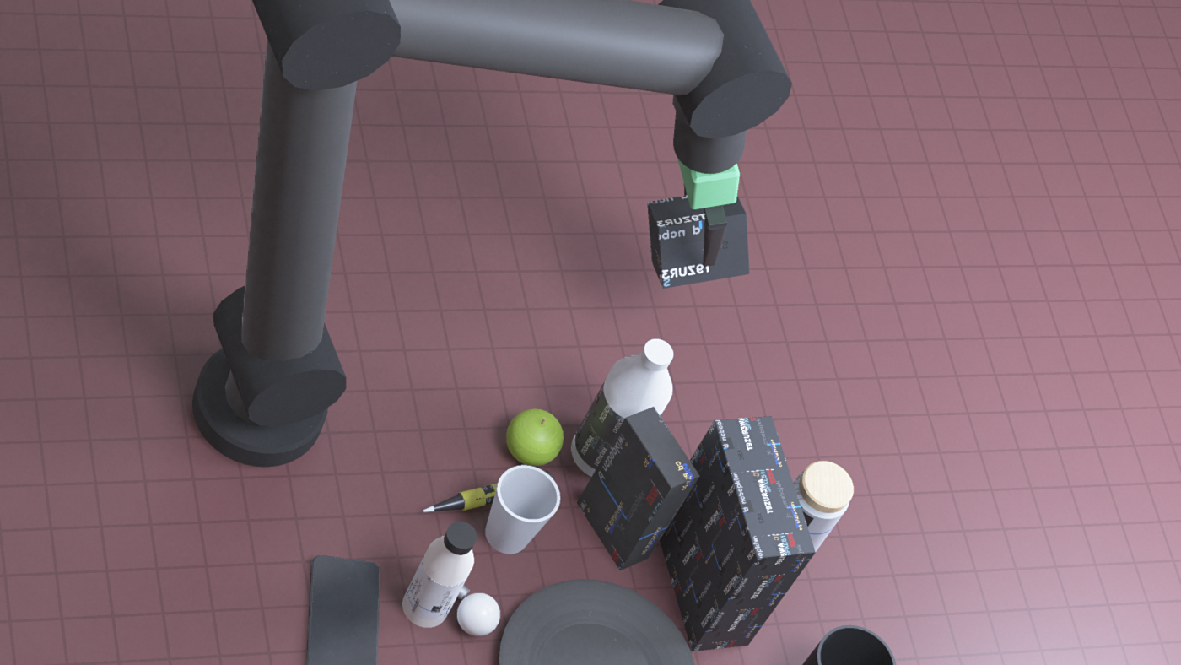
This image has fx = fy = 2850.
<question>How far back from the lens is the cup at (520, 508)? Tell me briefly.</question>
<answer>The range from the camera to the cup at (520, 508) is 2.93m.</answer>
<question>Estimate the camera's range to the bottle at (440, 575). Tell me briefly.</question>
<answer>Seen from the camera, the bottle at (440, 575) lies at a depth of 2.76m.</answer>
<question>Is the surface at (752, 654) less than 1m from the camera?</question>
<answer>No.</answer>
